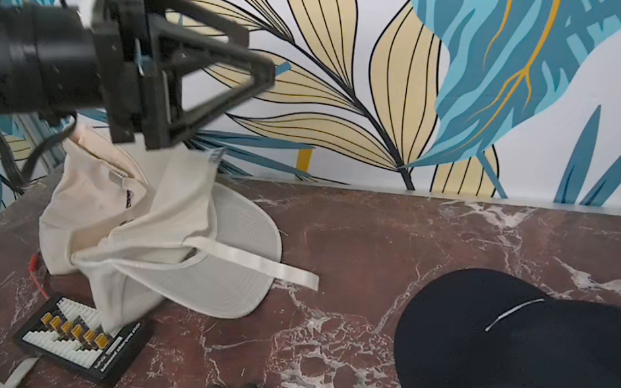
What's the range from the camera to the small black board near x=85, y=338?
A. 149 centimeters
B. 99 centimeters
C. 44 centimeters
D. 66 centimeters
C
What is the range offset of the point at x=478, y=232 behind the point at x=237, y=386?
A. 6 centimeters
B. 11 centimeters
B
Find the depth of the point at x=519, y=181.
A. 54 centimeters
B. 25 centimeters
A
